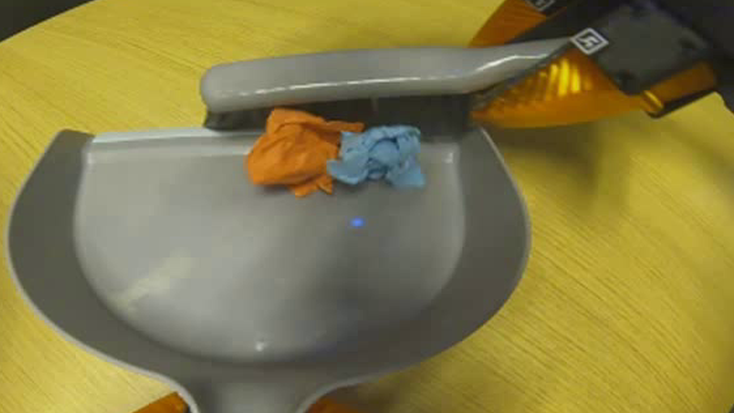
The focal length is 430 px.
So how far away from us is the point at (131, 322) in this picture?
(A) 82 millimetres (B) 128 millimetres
B
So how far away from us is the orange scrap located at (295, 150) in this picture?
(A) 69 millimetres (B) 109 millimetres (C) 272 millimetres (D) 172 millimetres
D
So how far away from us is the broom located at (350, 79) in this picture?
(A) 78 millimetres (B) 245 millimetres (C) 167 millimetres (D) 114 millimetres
C
